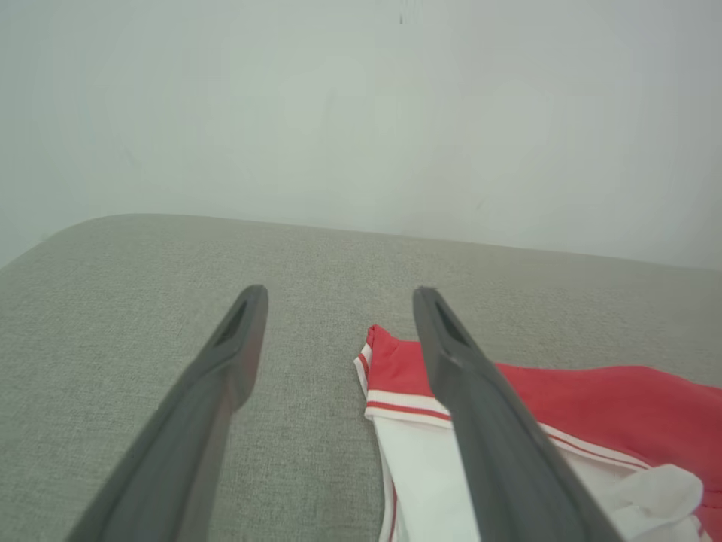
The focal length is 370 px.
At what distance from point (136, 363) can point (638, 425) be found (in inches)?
12.51

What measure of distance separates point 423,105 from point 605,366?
0.443 m

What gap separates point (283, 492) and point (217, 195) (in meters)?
0.542

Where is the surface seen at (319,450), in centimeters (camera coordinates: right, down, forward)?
(-2.3, 10.0, 19.7)

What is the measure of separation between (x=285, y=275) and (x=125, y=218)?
0.265m

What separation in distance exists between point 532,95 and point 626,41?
142 millimetres

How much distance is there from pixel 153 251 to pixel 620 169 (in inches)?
28.06

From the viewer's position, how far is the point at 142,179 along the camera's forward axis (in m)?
0.591

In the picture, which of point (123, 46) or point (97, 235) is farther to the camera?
point (123, 46)

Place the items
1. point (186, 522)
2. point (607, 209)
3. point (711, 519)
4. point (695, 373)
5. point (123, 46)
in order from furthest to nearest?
point (607, 209), point (123, 46), point (695, 373), point (711, 519), point (186, 522)

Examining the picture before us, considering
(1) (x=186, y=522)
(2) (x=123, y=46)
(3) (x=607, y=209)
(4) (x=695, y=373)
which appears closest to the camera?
(1) (x=186, y=522)

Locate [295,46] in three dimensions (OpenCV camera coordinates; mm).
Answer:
(-93, -323, 524)

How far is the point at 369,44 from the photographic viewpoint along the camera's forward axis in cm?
53.0

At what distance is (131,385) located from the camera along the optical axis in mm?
212

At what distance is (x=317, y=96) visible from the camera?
0.557 meters

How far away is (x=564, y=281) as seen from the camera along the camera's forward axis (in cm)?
40.2

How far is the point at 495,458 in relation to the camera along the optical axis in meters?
0.064

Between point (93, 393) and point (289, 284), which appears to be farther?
point (289, 284)

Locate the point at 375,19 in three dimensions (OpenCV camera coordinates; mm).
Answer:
(20, -350, 518)

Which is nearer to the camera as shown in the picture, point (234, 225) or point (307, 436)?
point (307, 436)

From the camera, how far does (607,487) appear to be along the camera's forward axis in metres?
0.199

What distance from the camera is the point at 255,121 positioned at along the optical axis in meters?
0.565

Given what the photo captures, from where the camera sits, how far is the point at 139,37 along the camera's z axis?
499 mm
